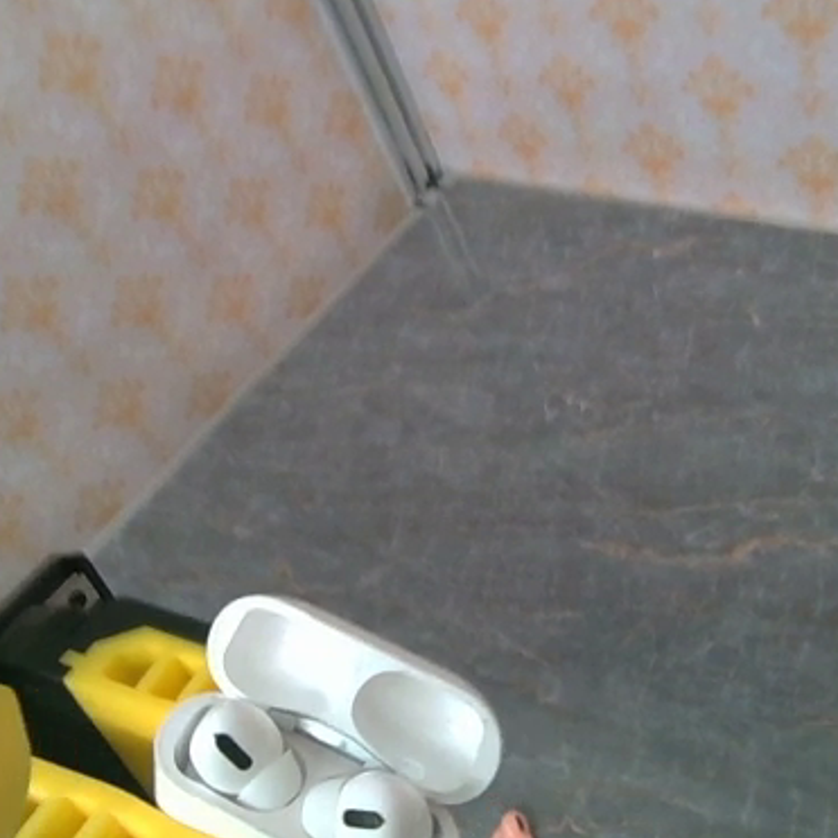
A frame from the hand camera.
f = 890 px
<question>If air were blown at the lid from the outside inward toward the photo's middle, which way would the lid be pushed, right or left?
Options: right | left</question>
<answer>right</answer>
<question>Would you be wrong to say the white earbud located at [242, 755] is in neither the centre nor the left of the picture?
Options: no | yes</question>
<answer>yes</answer>
